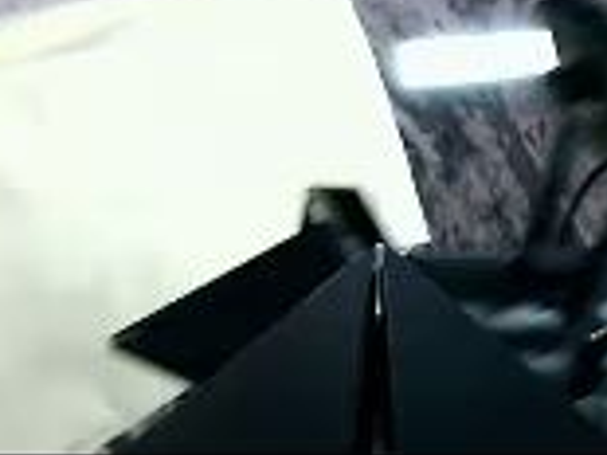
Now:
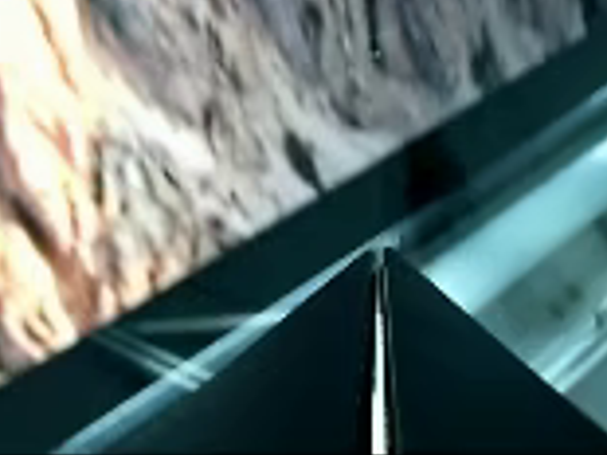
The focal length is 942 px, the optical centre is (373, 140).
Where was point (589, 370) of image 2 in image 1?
out of view
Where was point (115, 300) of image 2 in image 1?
out of view
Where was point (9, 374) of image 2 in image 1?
out of view
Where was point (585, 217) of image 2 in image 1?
out of view
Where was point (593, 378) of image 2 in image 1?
out of view
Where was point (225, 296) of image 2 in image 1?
out of view
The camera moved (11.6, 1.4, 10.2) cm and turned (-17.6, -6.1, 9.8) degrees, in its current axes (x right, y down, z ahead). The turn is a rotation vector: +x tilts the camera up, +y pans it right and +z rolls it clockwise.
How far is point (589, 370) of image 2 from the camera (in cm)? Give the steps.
In image 1: out of view, so can't triangulate
Depth ≈ 58.8 cm
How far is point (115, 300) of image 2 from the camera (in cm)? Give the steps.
In image 1: out of view, so can't triangulate
Depth ≈ 48.2 cm
